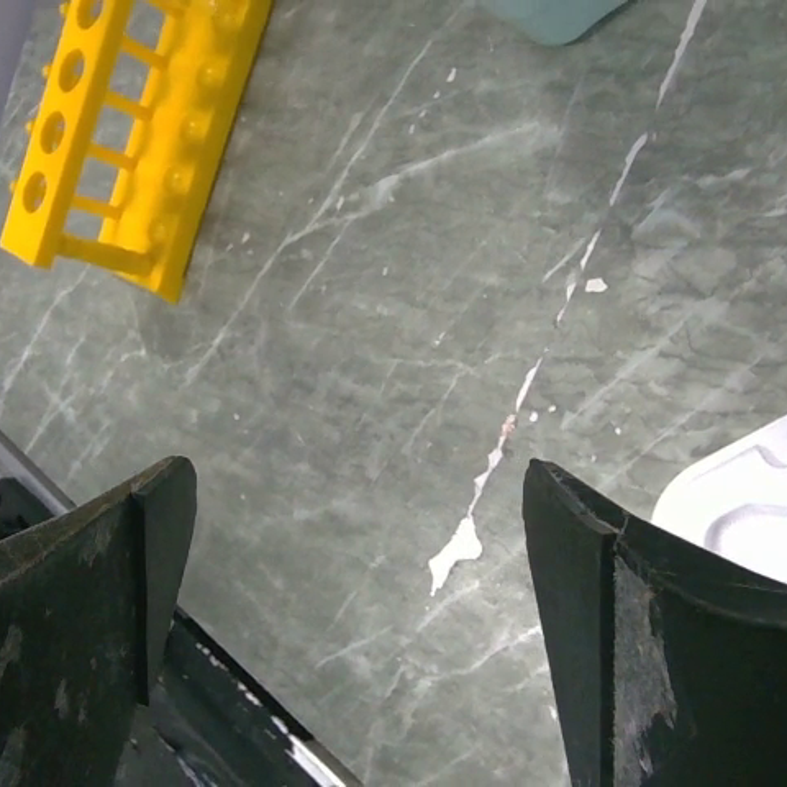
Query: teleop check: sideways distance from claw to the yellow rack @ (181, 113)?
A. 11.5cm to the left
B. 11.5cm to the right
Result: A
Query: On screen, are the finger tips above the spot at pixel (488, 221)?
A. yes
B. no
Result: B
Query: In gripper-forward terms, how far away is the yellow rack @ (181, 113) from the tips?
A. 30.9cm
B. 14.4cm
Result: A
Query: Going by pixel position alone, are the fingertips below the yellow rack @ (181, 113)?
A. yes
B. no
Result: A
